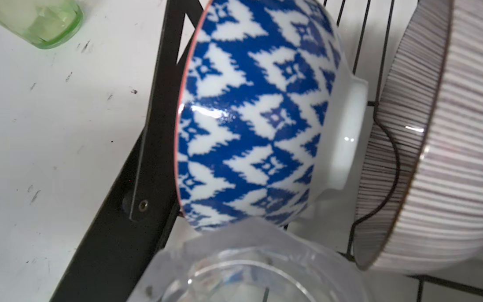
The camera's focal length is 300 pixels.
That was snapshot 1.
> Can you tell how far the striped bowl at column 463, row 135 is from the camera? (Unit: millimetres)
68 mm
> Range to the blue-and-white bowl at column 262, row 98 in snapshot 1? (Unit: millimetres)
94 mm
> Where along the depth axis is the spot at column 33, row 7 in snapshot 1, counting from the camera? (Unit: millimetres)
317 mm
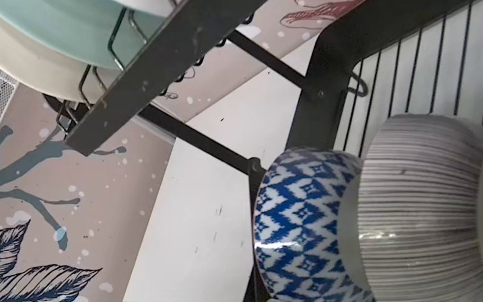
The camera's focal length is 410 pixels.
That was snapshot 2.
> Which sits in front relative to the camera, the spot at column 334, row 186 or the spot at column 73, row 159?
The spot at column 334, row 186
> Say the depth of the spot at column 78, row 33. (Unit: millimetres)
181 mm
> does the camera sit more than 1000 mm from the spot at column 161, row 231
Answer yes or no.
No
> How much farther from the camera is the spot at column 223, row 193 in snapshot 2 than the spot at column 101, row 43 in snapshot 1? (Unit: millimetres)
251 mm
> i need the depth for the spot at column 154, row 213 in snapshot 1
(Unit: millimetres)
167 mm
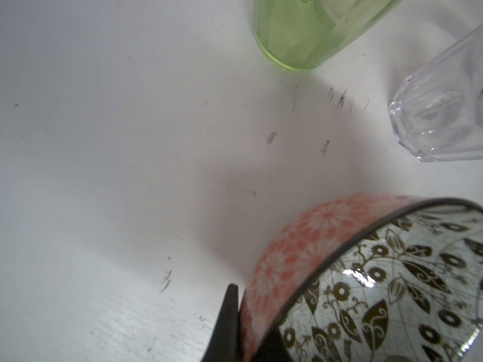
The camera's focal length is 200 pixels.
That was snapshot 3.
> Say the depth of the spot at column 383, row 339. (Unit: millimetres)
121 mm
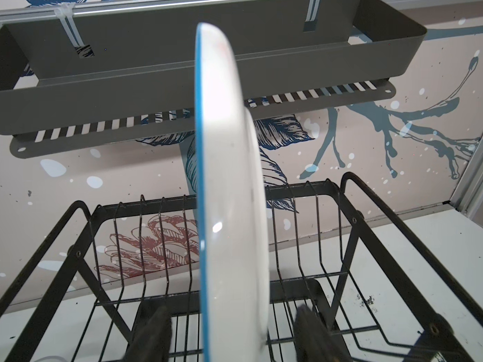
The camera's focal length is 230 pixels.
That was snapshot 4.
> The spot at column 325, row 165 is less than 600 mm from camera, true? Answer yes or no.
Yes
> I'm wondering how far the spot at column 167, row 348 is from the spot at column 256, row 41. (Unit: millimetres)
313 mm
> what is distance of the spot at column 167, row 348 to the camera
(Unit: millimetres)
88 mm
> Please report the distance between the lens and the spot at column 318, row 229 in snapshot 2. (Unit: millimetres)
266 mm
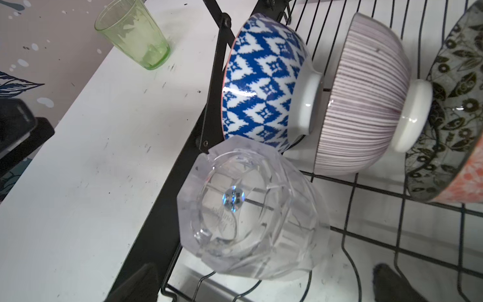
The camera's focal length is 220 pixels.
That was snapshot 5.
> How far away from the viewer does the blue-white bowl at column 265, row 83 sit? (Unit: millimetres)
145 mm
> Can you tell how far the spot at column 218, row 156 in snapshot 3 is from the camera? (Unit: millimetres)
131 mm
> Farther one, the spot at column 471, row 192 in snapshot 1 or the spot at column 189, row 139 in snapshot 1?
The spot at column 189, row 139 in snapshot 1
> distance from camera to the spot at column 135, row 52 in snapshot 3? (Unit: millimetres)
128 mm
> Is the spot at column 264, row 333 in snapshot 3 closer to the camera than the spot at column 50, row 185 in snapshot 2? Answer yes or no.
Yes
